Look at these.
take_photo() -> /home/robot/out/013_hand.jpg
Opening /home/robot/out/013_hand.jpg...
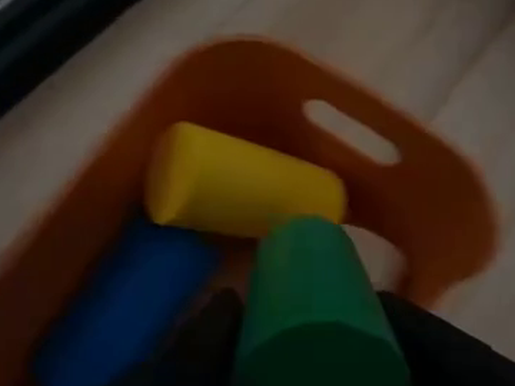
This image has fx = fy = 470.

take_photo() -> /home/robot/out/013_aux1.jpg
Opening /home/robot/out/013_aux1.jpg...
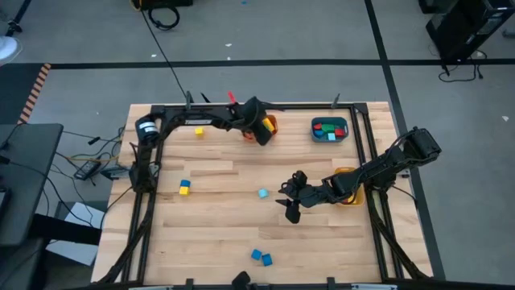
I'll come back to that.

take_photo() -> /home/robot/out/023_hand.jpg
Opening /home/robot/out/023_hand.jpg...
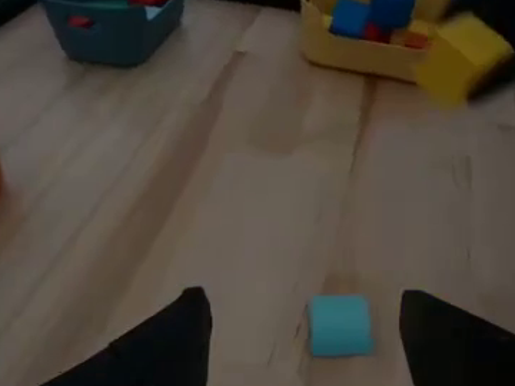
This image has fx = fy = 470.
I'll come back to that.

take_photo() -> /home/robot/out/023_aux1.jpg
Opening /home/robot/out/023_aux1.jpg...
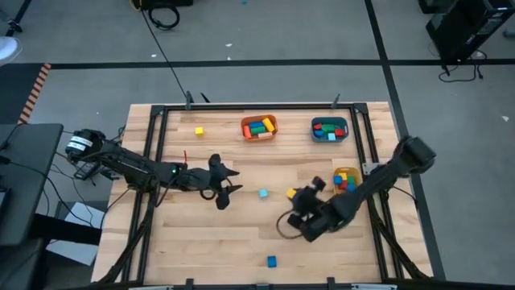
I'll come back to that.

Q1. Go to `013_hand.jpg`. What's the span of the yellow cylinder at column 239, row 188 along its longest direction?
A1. That's around 5.9 cm.

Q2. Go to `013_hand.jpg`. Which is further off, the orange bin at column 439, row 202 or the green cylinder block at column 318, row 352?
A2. The orange bin is the farther one.

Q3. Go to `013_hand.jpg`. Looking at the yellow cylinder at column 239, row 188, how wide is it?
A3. The yellow cylinder at column 239, row 188: about 2.7 cm.

